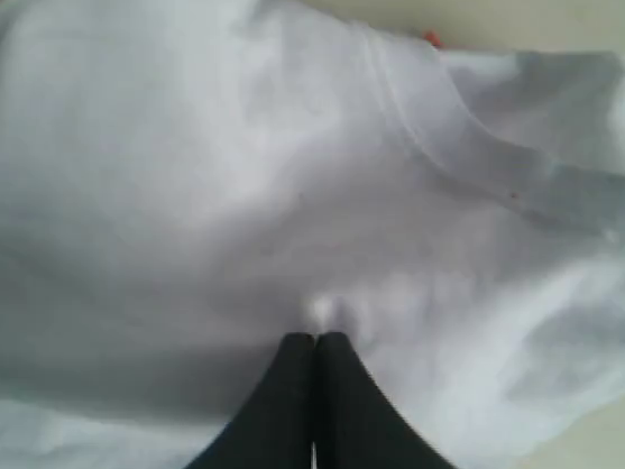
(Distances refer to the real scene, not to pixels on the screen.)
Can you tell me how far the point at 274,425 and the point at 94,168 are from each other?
9.3 cm

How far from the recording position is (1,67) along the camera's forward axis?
13.9cm

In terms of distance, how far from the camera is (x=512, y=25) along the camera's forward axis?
21.0 cm

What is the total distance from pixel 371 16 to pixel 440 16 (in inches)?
1.06

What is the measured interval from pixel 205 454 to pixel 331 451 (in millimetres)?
19

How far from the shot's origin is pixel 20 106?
0.14m

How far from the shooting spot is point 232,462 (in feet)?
0.23

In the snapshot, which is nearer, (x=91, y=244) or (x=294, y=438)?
(x=294, y=438)

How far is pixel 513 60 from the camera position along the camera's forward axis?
0.18 metres

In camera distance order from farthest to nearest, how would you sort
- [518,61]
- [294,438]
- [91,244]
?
[518,61] → [91,244] → [294,438]

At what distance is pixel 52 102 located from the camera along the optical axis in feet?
0.47

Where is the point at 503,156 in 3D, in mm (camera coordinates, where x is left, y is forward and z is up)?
(-58, 170, 24)

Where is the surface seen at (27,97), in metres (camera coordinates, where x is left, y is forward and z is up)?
(0.072, 0.141, 0.035)

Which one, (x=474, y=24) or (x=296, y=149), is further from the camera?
(x=474, y=24)

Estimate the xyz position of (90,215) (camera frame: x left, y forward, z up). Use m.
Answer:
(0.057, 0.143, 0.005)

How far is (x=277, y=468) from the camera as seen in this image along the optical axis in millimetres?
70

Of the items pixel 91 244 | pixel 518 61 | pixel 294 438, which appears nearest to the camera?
pixel 294 438

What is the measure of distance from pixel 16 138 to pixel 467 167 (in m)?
0.12

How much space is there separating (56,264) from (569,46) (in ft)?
0.64

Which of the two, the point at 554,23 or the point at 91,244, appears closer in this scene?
the point at 91,244

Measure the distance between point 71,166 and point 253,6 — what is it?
2.70 inches

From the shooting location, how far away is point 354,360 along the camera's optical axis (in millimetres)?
103

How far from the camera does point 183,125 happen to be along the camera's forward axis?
0.490ft
